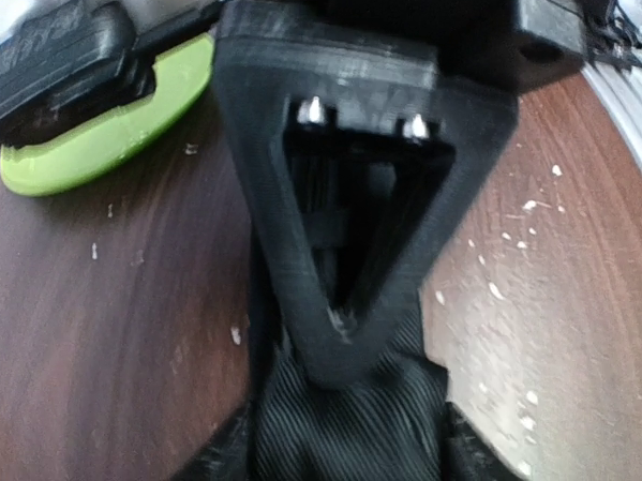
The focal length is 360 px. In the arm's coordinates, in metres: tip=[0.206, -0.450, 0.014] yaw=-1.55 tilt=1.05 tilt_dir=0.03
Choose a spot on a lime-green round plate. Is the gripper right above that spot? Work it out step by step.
Lime-green round plate: pixel (58, 165)
Spot straight below the gripper: (348, 421)
Gap right in the image ≈ -0.164 m
Gap up in the image ≈ 0.110 m
Image right, in the arm's axes = (cos(yaw), sin(yaw)) = (cos(-1.55), sin(-1.55)) = (0.021, -1.000)
Image up, in the arm's axes = (-sin(yaw), cos(yaw)) = (1.000, 0.021)
Move = gap right × image right + gap up × image up = -0.164 × (0.021, -1.000) + 0.110 × (1.000, 0.021) = (0.107, 0.166) m
Target = tip + move = (0.206, -0.450) + (0.107, 0.166) = (0.313, -0.284) m
Length of the move = √(0.107² + 0.166²) = 0.197 m
Lined up (within 0.02 m)? 0.197 ≥ 0.02, so no
